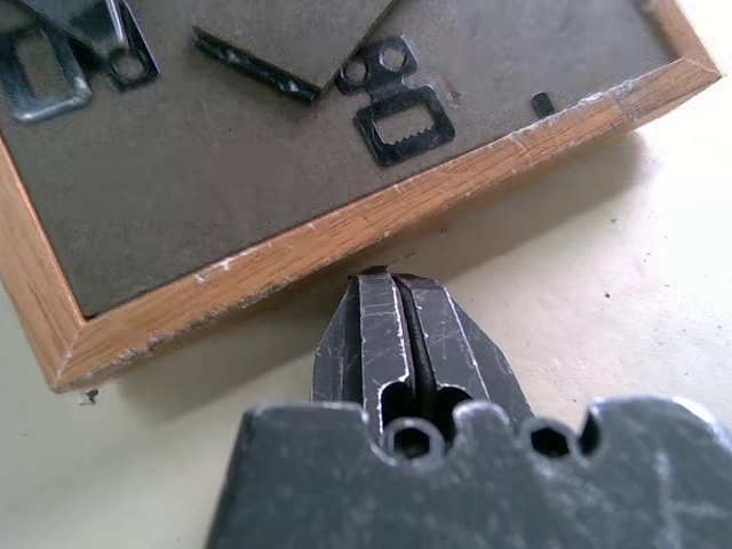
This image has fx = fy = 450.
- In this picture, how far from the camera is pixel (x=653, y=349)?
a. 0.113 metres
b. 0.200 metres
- a.
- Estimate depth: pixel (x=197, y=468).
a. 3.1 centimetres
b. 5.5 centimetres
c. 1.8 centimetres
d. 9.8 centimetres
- d.
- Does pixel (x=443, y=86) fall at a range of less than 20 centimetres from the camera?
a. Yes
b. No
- a.
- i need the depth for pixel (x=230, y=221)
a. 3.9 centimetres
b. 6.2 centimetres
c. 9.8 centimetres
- c.
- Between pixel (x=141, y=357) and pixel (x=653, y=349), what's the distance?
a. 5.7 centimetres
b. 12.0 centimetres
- b.
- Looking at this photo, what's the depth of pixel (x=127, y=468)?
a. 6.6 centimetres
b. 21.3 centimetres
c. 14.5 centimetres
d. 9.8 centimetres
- d.
